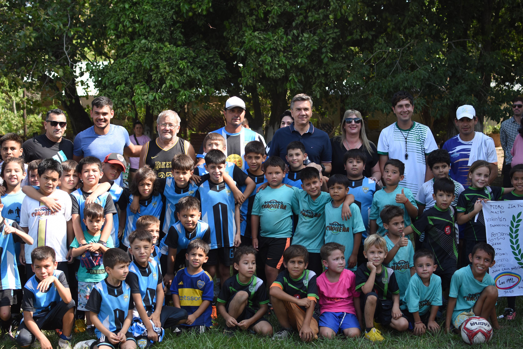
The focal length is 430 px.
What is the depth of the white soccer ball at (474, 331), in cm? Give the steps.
Edges: (460, 330), (492, 330)
Physical size ≈ 28.4 cm
Size in pixels = 492 - 460 = 32 px
Distance = focal length · physical size / size in pixels = 430 · 28.4 / 32 = 381.6 cm
